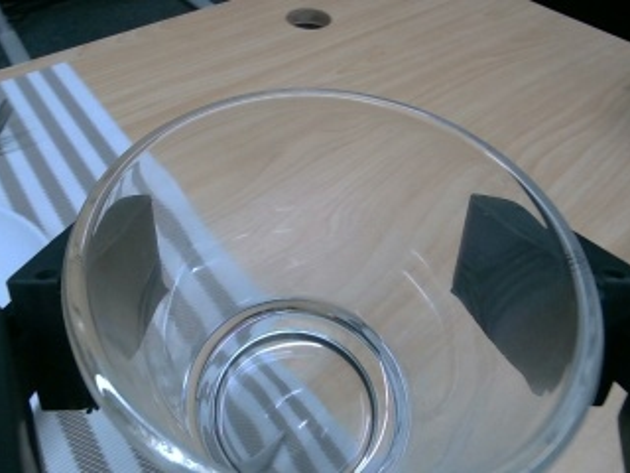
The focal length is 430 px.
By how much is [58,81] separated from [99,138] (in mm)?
97

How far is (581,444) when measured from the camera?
0.217 metres

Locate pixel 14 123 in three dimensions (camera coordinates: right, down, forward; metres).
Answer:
(-0.242, -0.091, 0.325)

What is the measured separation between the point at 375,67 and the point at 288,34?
0.102 metres

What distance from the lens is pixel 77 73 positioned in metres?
0.373

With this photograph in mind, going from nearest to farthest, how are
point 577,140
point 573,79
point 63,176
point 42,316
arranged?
point 42,316 < point 63,176 < point 577,140 < point 573,79

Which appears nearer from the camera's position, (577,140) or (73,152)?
(73,152)

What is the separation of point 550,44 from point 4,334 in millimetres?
549

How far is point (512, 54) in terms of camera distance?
0.450m

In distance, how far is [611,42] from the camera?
1.578 ft

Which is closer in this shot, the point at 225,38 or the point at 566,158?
the point at 566,158

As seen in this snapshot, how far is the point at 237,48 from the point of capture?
420mm

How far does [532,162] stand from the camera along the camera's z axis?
0.345 metres

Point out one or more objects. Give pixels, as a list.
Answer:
- glass (300,395)

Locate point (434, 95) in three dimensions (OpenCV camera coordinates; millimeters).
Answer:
(107, -127, 394)

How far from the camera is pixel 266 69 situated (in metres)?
0.399

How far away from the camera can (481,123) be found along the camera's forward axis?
0.374 meters

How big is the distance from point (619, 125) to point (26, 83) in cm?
52.1
